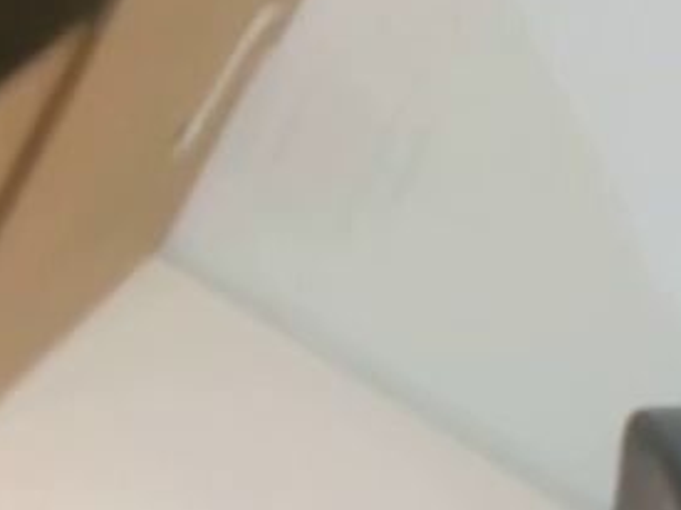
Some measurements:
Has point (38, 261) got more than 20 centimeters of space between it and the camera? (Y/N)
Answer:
Y
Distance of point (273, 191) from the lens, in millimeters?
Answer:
772 millimeters
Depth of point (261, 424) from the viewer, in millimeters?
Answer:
740 millimeters
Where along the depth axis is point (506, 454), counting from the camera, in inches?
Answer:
31.5 inches
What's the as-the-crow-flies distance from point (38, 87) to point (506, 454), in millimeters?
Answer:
464 millimeters
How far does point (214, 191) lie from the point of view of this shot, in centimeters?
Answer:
78.0 centimeters
